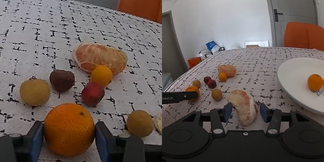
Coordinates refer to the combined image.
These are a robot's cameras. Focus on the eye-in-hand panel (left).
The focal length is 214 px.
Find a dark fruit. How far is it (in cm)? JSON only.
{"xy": [61, 80], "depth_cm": 21.5}
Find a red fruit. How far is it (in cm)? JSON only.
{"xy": [92, 94], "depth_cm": 20.7}
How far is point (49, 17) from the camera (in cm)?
38.2
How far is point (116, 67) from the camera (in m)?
0.259
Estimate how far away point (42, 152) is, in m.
0.157
